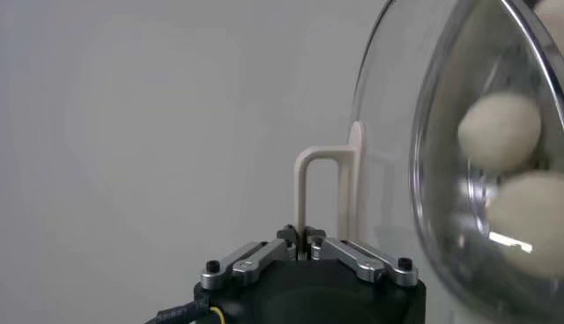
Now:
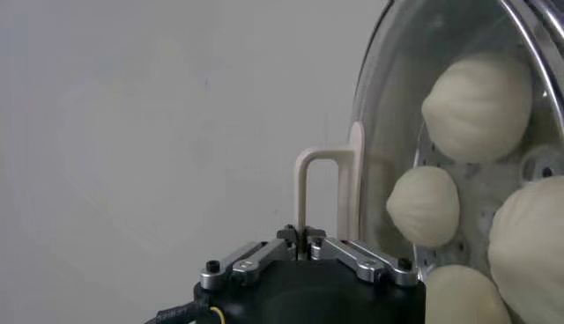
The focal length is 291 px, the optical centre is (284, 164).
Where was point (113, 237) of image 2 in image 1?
[154, 166]
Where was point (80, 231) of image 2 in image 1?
[123, 157]
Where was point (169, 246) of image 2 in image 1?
[209, 180]
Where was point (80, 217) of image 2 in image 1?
[125, 143]
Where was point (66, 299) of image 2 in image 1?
[104, 222]
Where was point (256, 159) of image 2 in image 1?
[303, 102]
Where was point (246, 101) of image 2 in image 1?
[300, 43]
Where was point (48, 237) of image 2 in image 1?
[92, 160]
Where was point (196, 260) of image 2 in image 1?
[233, 196]
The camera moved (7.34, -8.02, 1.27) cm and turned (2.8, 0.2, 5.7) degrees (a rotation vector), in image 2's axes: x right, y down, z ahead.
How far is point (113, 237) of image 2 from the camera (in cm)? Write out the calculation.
In image 1: (154, 166)
Lens distortion: small
Without the rotation = (154, 166) rotated by (-2.8, -0.2, -5.7) degrees = (154, 193)
Parallax in y = 193 - 237 = -44 px
Pixels from centre = 193 - 164 = 29 px
Depth = (focal length * move down - pixels from centre * move ahead) / parallax = (291 * (-8.02) - 29 * 1.27) / (-44) = (-2333.82 - 36.83) / (-44) = -2370.65 / (-44) = 53.9 cm
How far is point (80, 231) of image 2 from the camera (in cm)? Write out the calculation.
In image 1: (123, 157)
Lens distortion: small
Without the rotation = (123, 157) rotated by (-2.8, -0.2, -5.7) degrees = (122, 187)
Parallax in y = 187 - 231 = -44 px
Pixels from centre = 187 - 164 = 23 px
Depth = (focal length * move down - pixels from centre * move ahead) / parallax = (291 * (-8.02) - 23 * 1.27) / (-44) = (-2333.82 - 29.21) / (-44) = -2363.03 / (-44) = 53.7 cm
